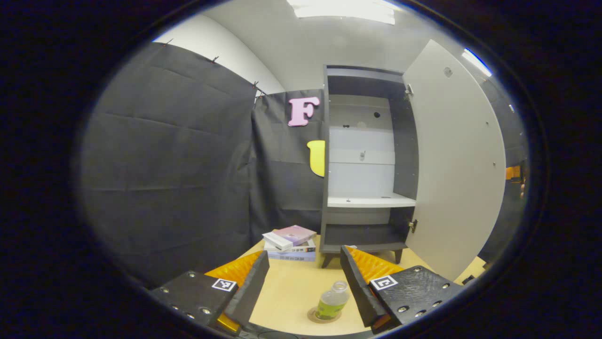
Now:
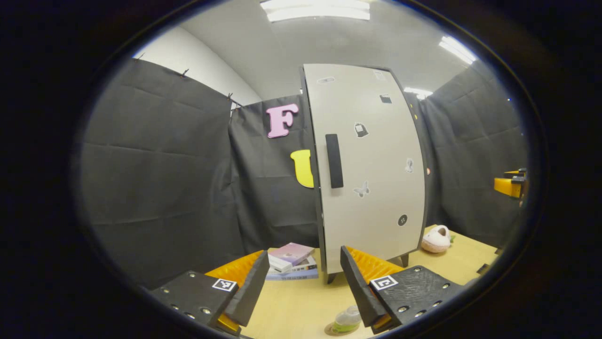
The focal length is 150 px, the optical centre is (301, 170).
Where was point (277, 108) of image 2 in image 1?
[300, 99]
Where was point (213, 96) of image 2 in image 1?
[240, 83]
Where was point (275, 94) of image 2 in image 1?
[299, 86]
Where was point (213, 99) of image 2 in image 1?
[240, 85]
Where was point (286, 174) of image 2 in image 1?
[300, 161]
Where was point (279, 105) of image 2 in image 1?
[301, 97]
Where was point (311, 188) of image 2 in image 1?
[321, 176]
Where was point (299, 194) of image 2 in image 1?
[310, 181]
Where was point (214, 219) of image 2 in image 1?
[226, 196]
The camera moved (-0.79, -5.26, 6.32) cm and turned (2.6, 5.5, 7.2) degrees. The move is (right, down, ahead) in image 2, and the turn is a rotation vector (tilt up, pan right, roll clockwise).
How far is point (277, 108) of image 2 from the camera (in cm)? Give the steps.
Same point in image 1: (300, 99)
Lens distortion: too large to triangulate
Depth by eye ≈ 124.2 cm
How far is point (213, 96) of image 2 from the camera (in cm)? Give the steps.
Same point in image 1: (240, 83)
Lens distortion: too large to triangulate
Depth by eye ≈ 101.3 cm
